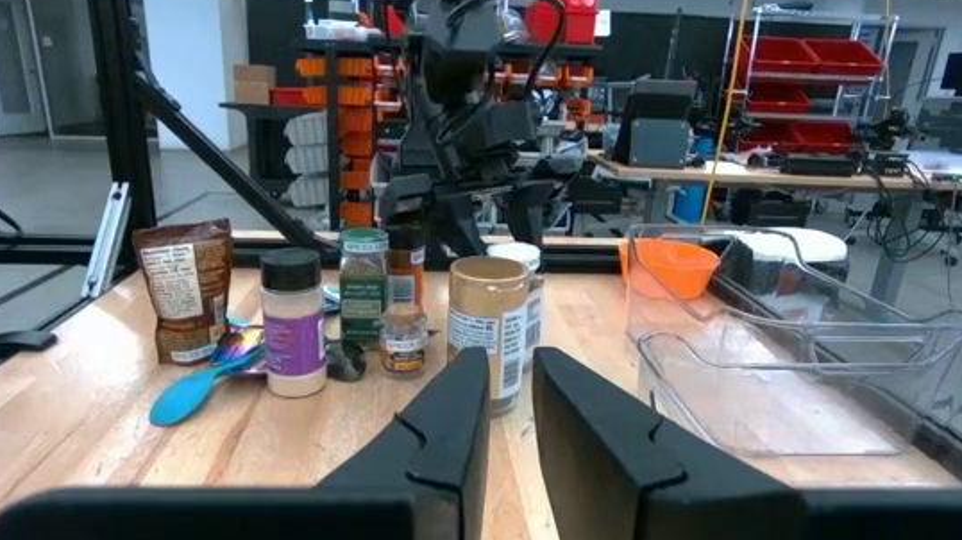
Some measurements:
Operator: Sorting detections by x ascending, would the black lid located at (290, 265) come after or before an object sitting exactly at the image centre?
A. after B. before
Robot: B
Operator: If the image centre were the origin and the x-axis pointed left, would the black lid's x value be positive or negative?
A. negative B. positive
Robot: B
